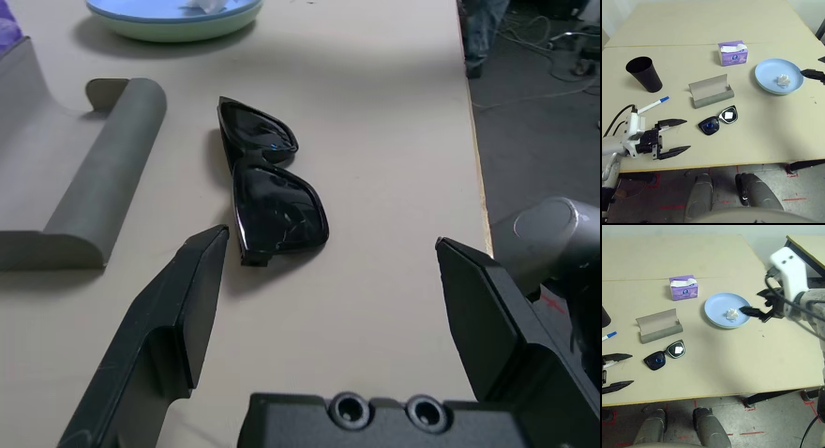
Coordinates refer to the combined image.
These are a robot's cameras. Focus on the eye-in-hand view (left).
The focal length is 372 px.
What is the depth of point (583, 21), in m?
2.360
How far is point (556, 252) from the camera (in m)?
0.370
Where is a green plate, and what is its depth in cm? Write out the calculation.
Position in the image: (177, 34)
Opposite edges: (103, 21), (254, 21)
Apparent size = 254 - 103 = 151 px
Real size: about 15.1 cm
Depth = focal length * real size / apparent size = 372 * 15.1 / 151 = 37.2 cm
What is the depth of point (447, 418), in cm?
5.8
